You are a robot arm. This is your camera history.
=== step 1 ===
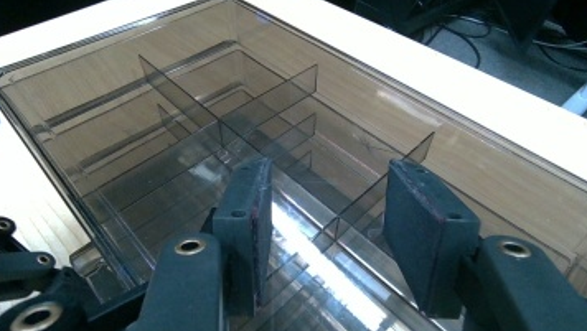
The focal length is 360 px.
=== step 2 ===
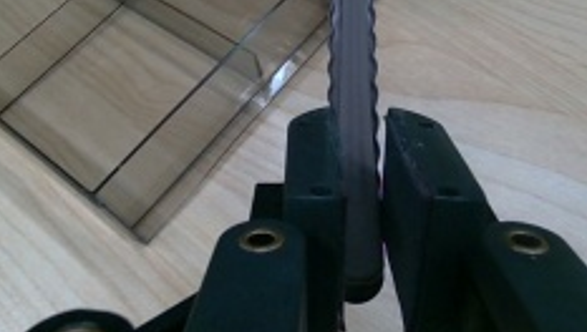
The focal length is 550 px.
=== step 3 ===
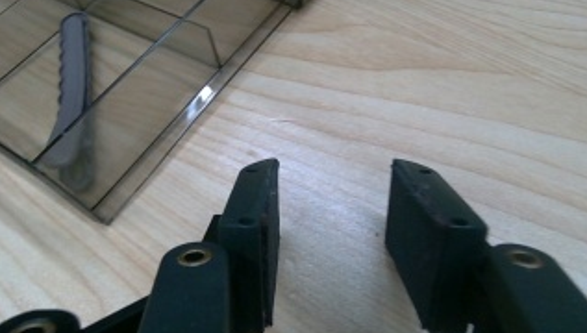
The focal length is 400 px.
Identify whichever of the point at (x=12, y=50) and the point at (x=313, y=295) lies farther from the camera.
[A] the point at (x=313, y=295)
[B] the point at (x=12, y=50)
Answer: B
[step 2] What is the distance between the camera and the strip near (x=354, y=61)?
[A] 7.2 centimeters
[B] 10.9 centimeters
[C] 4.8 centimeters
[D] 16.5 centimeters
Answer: B
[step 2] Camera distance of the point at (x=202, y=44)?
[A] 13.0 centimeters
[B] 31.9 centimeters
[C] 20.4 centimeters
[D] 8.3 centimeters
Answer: C
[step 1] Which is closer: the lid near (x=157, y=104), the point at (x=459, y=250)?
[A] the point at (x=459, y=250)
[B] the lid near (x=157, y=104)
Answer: A
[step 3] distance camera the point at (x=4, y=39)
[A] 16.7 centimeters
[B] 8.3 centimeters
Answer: A
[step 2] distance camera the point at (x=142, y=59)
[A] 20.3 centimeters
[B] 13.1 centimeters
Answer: A
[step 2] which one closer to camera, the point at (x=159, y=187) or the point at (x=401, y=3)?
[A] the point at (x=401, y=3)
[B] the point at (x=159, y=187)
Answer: B
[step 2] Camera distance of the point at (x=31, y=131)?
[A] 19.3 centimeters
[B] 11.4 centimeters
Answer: A
